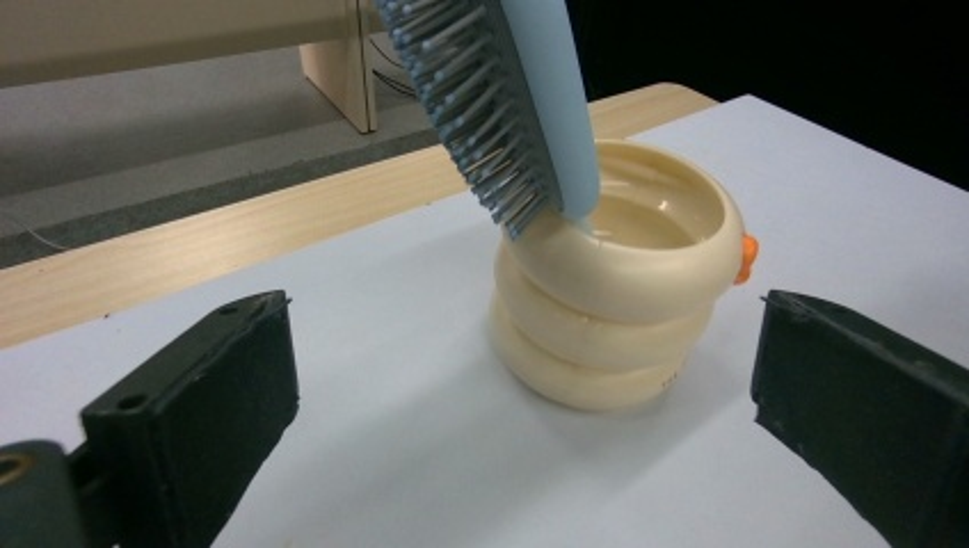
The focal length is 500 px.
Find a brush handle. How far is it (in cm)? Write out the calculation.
Position in the image: (570, 151)
Edges: (538, 111), (584, 98)
Size in pixels = sqrt((584 - 538)^2 + (111 - 98)^2) = 48 px
Actual size ≈ 1.3 cm
Depth = focal length * actual size / size in pixels = 500 * 1.3 / 48 = 13.5 cm
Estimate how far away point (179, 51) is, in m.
1.282
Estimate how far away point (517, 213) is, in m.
0.173
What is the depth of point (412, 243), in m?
0.329
